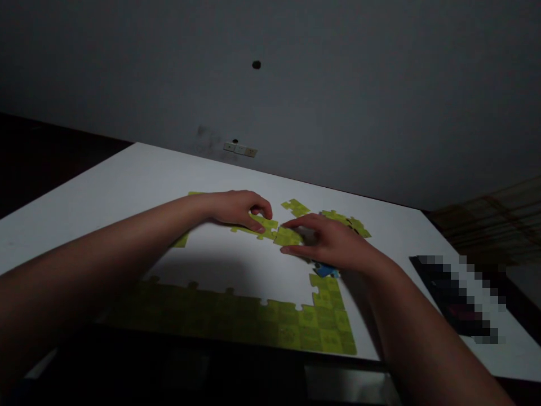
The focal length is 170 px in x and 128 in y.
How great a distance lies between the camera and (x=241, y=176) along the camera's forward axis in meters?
0.426

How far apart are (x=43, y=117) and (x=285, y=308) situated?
1827mm

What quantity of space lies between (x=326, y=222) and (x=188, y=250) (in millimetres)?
237

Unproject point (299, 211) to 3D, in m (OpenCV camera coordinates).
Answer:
(0.065, 0.027, 0.422)

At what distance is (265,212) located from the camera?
14.08 inches

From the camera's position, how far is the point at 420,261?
16.45 inches

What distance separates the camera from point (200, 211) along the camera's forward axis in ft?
0.753

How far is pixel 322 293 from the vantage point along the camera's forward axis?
0.291 m

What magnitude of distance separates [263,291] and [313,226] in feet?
0.508

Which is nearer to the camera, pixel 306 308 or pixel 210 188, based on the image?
pixel 306 308

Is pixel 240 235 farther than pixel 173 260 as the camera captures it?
Yes

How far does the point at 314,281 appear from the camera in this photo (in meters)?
0.301

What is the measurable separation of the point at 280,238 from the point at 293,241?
0.086 ft

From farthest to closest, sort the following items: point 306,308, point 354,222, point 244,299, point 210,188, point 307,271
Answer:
1. point 354,222
2. point 210,188
3. point 307,271
4. point 306,308
5. point 244,299

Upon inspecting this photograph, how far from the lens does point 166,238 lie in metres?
0.208

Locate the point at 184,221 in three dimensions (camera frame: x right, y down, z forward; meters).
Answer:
(-0.113, 0.032, 0.215)

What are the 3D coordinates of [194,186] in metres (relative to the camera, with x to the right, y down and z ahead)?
(-0.170, -0.049, 0.364)

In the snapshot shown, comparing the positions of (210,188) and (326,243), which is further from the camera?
(210,188)

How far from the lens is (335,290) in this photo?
11.94 inches

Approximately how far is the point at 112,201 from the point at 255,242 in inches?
10.70

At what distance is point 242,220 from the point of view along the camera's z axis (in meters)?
0.290

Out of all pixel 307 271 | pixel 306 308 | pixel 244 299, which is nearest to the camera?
pixel 244 299

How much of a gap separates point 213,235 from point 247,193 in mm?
115
